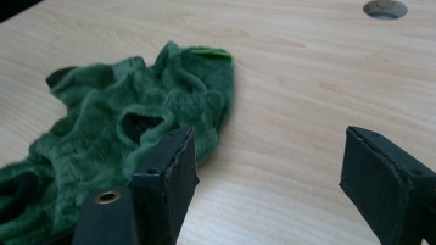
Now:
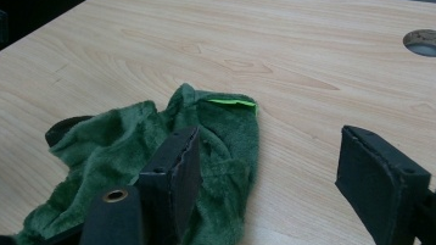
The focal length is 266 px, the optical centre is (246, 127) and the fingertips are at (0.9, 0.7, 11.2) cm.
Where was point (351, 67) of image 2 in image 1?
[317, 29]
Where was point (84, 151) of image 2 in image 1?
[81, 93]
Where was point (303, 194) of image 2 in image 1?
[271, 122]
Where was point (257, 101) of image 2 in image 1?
[234, 56]
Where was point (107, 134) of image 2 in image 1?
[101, 80]
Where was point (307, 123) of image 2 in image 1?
[276, 72]
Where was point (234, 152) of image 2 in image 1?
[211, 88]
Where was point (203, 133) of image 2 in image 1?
[186, 76]
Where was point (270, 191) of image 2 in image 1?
[243, 122]
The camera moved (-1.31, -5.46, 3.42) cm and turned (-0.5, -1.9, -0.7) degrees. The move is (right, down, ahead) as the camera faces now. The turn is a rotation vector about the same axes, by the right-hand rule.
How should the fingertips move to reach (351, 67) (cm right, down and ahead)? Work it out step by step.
In image 1: (317, 29)
Lens distortion: small
With the camera's turn undone = (317, 29) rotated by (0.5, 1.9, 0.7) degrees = (328, 26)
Disparity in y = 26 - 67 = -41 px
Pixels from centre = 26 - 127 = -101 px
Depth = (focal length × move down - pixels from centre × move ahead) / disparity = (266 × (-5.46) - (-101) × 3.42) / (-41) = (-1452.36 - (-345.42)) / (-41) = -1106.94 / (-41) = 27.0 cm
Right of the camera = (x - centre x) × depth / focal length = (351 - 246) × 27.0 / 266 = 10.7 cm
Down from the camera = (y - centre y) × depth / focal length = (67 - 127) × 27.0 / 266 = -6.1 cm
Offset = (right, down, depth) - fingertips = (10.7, -6.1, 27.0) - (0.9, 0.7, 11.2) = (9.8, -6.8, 15.8) cm
Would closing now pinch that exact spot? no
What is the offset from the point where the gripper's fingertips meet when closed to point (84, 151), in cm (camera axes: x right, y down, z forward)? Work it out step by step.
In image 1: (81, 93)
Lens distortion: small
With the camera's turn undone = (81, 93) rotated by (0.5, 1.9, 0.7) degrees = (93, 89)
Disparity in y = 89 - 151 = -62 px
Pixels from centre = 89 - 127 = -38 px
Depth = (focal length × move down - pixels from centre × move ahead) / disparity = (266 × (-5.46) - (-38) × 3.42) / (-62) = (-1452.36 - (-129.96)) / (-62) = -1322.4 / (-62) = 21.3 cm
Right of the camera = (x - centre x) × depth / focal length = (84 - 246) × 21.3 / 266 = -13.0 cm
Down from the camera = (y - centre y) × depth / focal length = (151 - 127) × 21.3 / 266 = 1.9 cm
Offset = (right, down, depth) - fingertips = (-13.0, 1.9, 21.3) - (0.9, 0.7, 11.2) = (-13.9, 1.2, 10.1) cm
Would closing now pinch that exact spot? no
